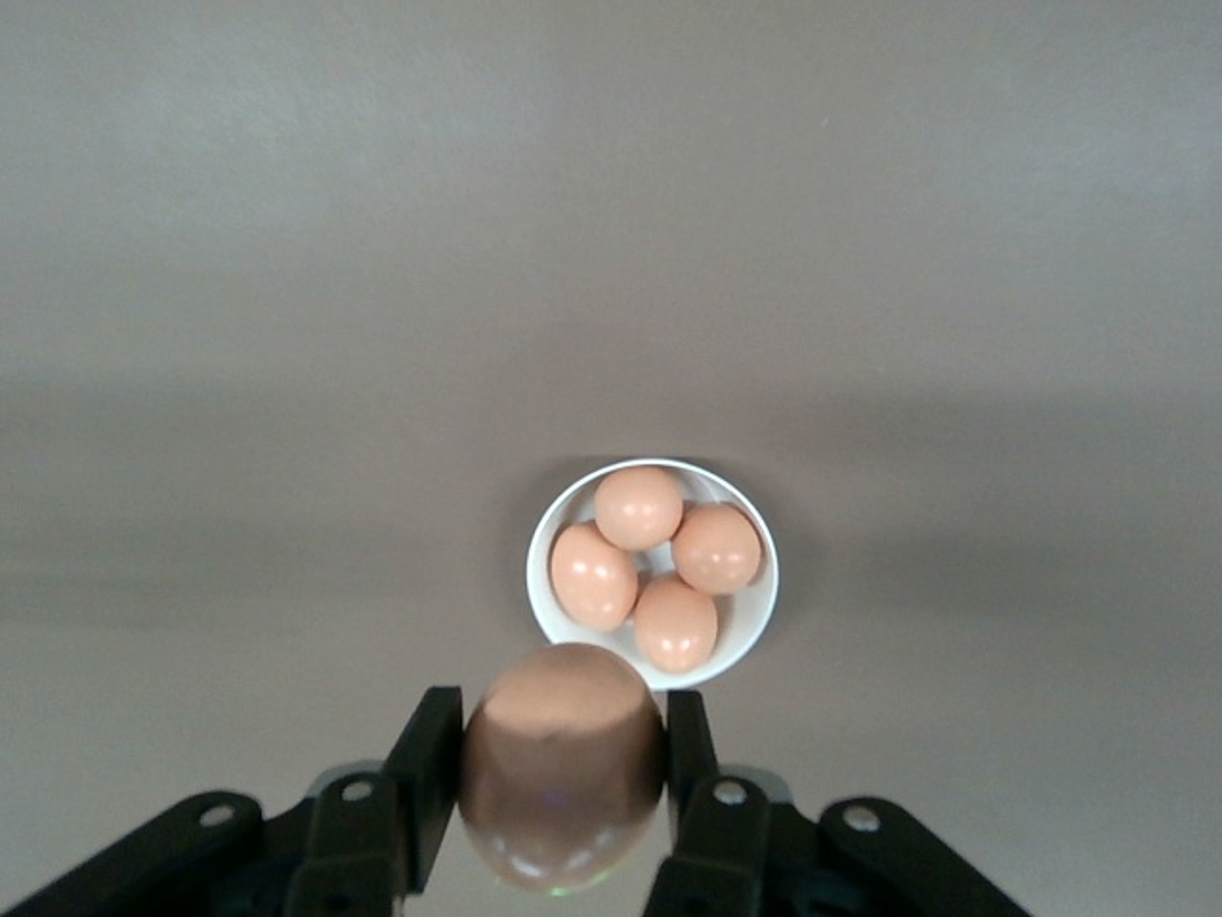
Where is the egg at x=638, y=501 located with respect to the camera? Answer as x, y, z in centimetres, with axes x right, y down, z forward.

1.0, 1.8, 33.3

